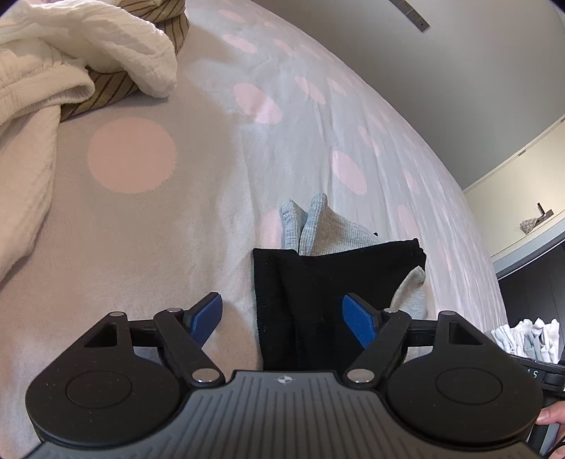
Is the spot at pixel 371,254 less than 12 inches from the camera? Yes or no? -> yes
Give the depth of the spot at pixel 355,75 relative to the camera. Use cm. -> Maybe 84.1 centimeters.
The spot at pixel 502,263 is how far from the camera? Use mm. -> Approximately 1486 millimeters.
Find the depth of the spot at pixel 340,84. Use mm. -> About 572 millimeters from the camera.
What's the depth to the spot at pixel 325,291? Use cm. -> The camera is 18.5 centimeters from the spot at pixel 325,291.
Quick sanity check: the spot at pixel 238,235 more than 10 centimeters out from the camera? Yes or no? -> yes
